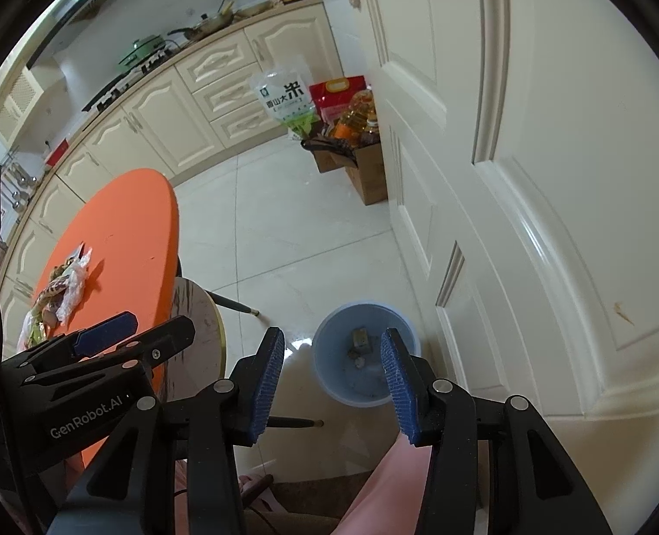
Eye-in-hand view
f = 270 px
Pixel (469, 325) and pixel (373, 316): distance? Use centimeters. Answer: Straight line: 29.5 centimeters.
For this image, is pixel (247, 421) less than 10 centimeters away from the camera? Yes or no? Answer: Yes.
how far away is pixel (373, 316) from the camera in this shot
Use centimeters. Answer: It's about 66.7 centimeters away.
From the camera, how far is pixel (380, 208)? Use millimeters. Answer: 1087 millimeters, roughly.
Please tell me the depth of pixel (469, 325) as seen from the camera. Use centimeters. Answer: It's 40.0 centimeters away.
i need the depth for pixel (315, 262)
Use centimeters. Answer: It's roughly 104.5 centimeters from the lens.
